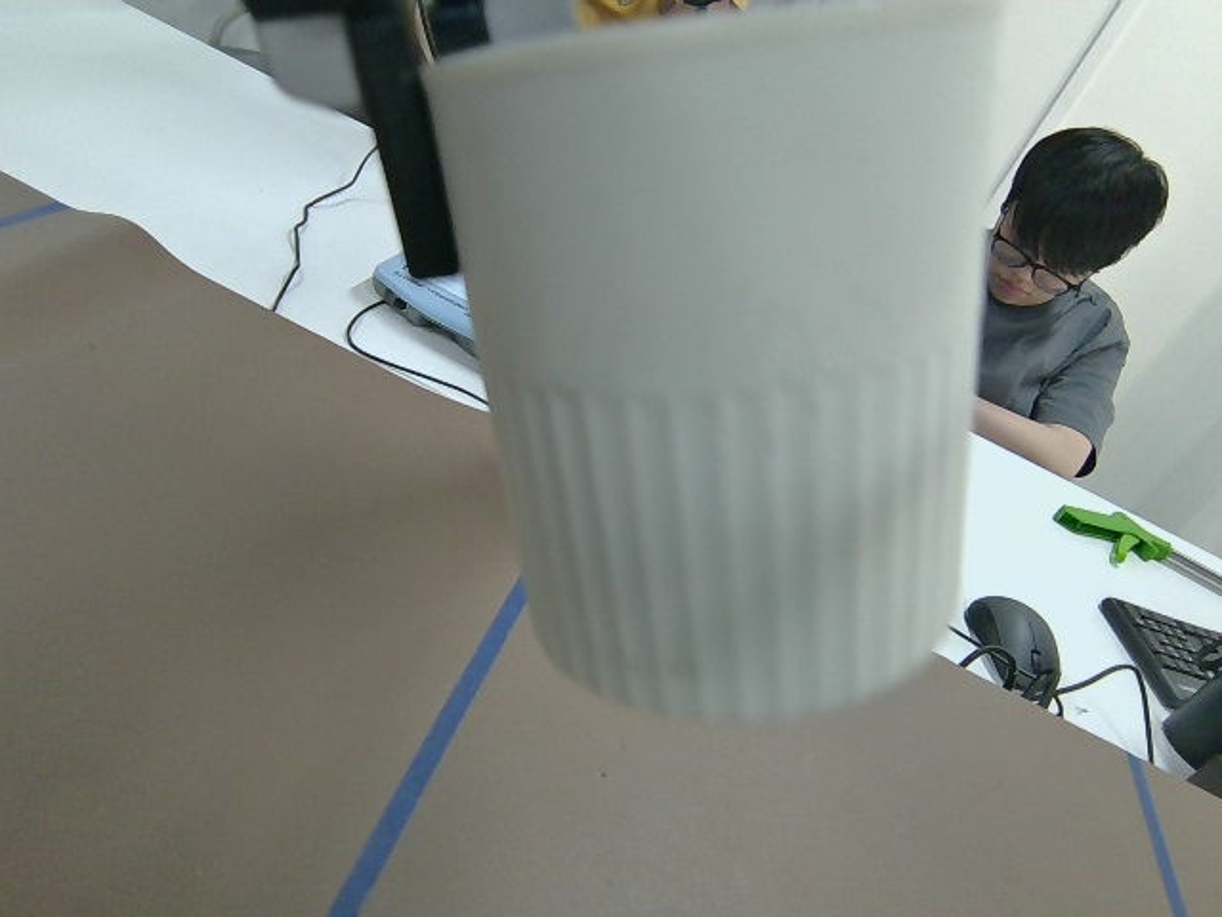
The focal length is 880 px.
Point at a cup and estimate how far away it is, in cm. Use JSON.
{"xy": [718, 211], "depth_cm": 10.4}
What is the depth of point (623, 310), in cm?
11.2
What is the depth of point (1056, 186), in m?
1.210
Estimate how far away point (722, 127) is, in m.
0.100
